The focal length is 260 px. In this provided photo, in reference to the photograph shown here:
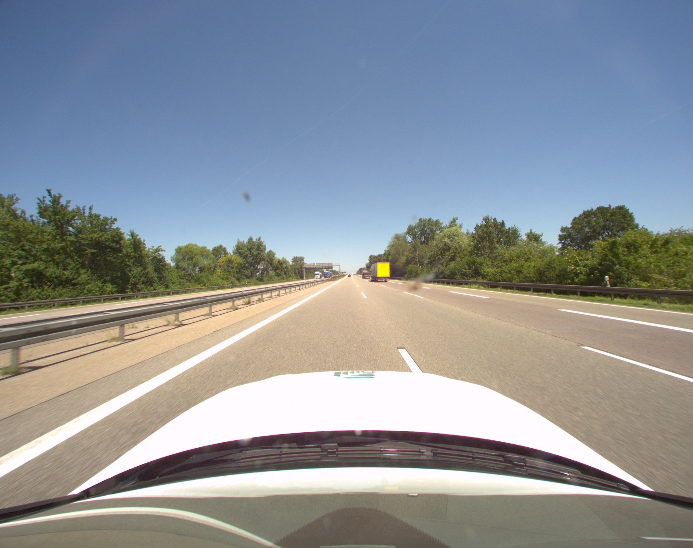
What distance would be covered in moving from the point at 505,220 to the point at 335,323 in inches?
2974

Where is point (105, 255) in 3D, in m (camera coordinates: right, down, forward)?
(-27.75, -1.93, 29.30)

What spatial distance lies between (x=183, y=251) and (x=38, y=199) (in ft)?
179

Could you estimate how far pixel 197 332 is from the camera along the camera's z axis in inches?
280

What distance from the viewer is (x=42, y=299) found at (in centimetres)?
2276

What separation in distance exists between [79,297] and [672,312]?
42.3 metres

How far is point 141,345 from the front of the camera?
233 inches

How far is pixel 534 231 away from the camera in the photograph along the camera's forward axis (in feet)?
92.5

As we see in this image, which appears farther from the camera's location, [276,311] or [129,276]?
[129,276]

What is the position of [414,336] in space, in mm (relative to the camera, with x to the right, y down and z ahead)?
(1528, 1537, 6297)

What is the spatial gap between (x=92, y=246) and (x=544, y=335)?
3912 centimetres

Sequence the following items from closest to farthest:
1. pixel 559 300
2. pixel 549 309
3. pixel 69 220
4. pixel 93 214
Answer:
1. pixel 549 309
2. pixel 559 300
3. pixel 69 220
4. pixel 93 214

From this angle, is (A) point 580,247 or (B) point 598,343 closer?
(B) point 598,343

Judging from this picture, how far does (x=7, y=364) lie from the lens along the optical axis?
4433 mm

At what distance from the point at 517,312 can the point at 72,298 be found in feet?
121

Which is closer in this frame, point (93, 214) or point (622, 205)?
point (93, 214)

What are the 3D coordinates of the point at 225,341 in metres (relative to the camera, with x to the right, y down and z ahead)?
(-2.96, 1.61, 6.10)

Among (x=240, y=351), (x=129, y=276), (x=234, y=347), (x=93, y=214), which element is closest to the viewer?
(x=240, y=351)

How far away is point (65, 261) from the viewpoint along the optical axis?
25.1 m

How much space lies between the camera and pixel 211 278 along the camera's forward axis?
52471mm

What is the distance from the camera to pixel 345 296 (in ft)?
62.1

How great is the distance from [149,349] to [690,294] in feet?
59.9

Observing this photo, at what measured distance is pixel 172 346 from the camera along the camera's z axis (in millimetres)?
5720
